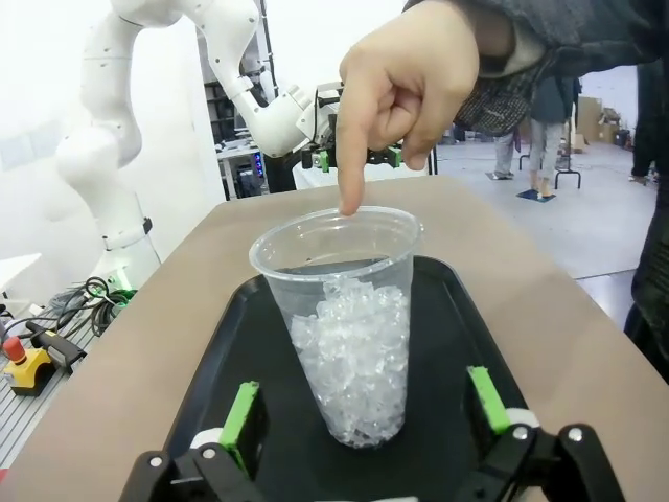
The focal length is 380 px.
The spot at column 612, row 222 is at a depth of 263.6cm.
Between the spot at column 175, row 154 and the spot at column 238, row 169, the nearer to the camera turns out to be the spot at column 175, row 154.
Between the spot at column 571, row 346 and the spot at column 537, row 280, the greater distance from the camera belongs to the spot at column 537, row 280.
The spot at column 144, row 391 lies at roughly 31.2cm from the camera.
